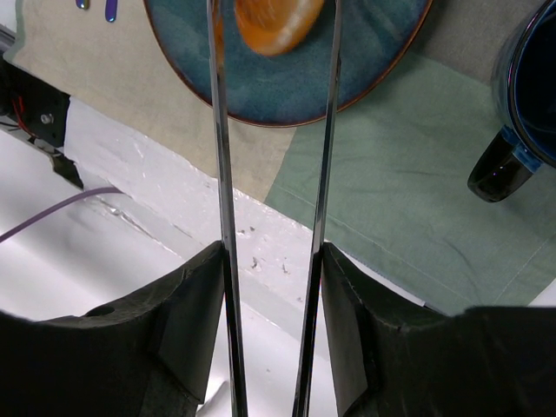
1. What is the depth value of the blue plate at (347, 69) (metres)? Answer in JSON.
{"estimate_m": 0.229}
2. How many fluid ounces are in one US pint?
16 US fluid ounces
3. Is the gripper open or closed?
The gripper is open, with a clear gap between its two long metal fingers.
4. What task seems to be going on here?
The gripper seems to be picking up or placing an orange item on a plate.
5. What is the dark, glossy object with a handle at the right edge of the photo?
A dark blue mug
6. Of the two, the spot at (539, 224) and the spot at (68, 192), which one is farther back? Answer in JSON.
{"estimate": "spot at (68, 192)"}
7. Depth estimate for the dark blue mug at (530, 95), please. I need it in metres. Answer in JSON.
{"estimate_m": 0.207}
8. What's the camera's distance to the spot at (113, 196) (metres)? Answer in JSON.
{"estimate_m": 0.432}
